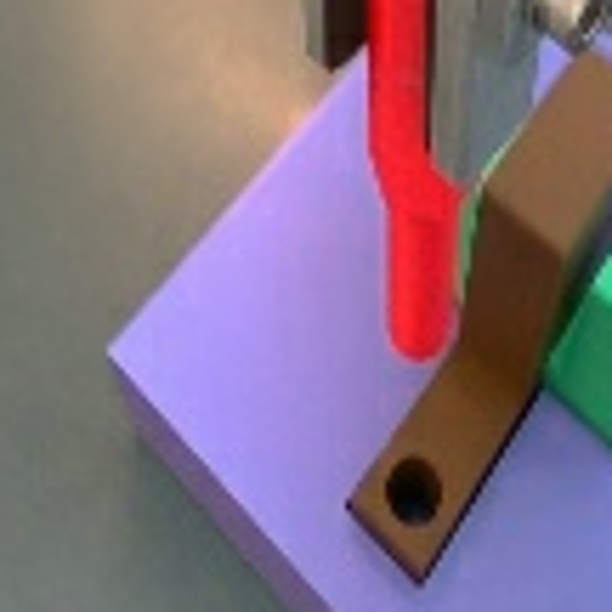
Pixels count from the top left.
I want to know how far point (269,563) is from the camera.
It's about 0.328 metres away.
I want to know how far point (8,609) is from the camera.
It's about 0.354 metres away.
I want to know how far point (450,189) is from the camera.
It's about 0.162 metres away.
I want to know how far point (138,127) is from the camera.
It's about 0.446 metres away.
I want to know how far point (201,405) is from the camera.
It's about 0.326 metres away.
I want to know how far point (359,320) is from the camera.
It's about 0.338 metres away.
